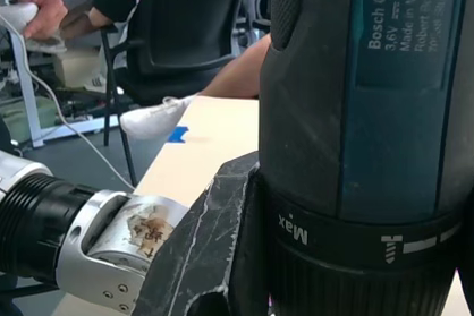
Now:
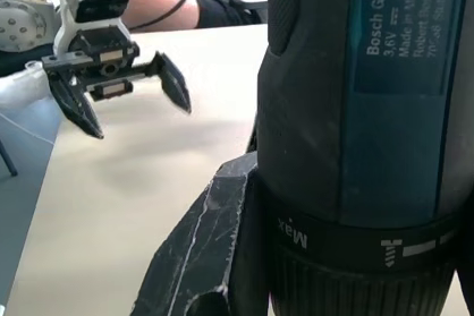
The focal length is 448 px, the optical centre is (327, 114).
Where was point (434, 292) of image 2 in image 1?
on the gripper
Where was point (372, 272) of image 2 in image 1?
on the gripper
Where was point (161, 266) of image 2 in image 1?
on the gripper
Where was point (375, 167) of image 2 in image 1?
moved
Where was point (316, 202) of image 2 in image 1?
on the gripper
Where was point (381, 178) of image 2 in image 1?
moved
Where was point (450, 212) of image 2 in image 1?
on the gripper
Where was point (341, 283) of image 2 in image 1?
on the gripper
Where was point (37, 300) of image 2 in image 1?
out of view
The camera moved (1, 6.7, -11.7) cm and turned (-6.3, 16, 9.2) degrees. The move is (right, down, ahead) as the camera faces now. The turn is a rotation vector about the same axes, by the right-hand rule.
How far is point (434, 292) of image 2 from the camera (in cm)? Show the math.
Same point in image 1: it moves with the camera, so can't triangulate
Depth: about 7.9 cm
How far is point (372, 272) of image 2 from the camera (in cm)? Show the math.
Same point in image 1: it moves with the camera, so can't triangulate
Depth: about 7.0 cm
